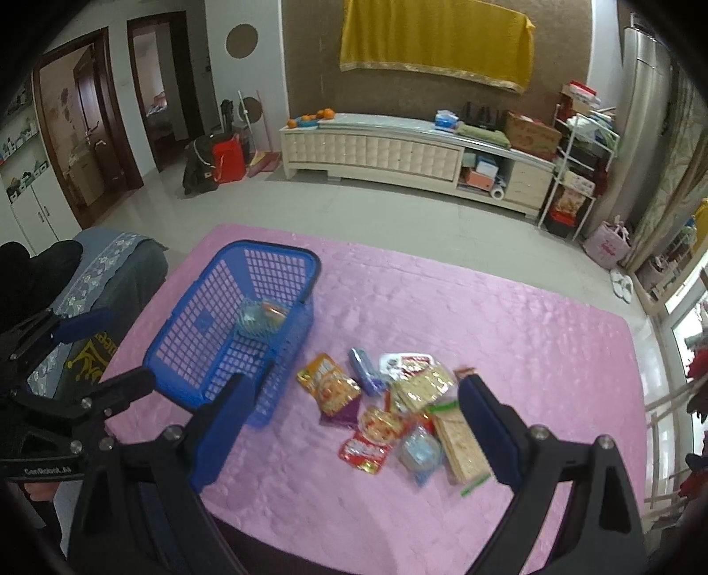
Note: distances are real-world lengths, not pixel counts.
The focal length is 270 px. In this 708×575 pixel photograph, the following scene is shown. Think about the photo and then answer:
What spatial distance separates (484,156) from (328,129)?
3.101 ft

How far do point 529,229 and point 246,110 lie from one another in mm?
2213

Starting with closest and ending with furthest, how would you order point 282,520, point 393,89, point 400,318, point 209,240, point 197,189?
point 282,520 < point 400,318 < point 209,240 < point 393,89 < point 197,189

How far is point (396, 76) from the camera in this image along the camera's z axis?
1.289m

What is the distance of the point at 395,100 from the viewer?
143.0 centimetres

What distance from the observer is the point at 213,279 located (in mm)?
387

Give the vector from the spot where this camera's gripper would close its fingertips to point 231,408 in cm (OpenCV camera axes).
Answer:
(-4.7, 0.3, -4.3)

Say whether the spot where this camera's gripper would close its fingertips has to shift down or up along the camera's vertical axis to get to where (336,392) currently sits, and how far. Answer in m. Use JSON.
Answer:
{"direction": "down", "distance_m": 0.094}

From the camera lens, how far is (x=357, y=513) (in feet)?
0.889

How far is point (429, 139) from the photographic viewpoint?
4.233 feet

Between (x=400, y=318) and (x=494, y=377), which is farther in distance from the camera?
(x=400, y=318)

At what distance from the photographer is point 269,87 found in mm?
1468

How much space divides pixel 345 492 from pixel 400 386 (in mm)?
168

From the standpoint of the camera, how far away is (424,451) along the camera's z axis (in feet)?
0.998

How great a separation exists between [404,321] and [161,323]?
48.6 centimetres

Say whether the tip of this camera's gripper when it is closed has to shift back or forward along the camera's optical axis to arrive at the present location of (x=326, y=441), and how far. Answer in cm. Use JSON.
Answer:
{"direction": "forward", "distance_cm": 20.7}

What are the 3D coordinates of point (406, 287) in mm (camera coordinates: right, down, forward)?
(97, -25, 512)

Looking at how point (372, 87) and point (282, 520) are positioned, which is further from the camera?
point (372, 87)

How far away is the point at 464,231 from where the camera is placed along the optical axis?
1341mm

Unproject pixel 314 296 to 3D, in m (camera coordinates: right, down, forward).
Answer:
(-0.075, -0.008, 0.498)

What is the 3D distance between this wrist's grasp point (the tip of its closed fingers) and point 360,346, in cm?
30.5

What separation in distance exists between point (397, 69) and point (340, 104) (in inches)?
19.39

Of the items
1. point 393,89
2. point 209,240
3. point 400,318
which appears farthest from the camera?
point 393,89

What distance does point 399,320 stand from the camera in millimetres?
464

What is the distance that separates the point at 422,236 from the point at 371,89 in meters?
1.114

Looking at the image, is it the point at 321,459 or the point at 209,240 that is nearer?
the point at 321,459

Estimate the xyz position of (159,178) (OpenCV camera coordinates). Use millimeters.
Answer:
(-2069, -1285, 2089)
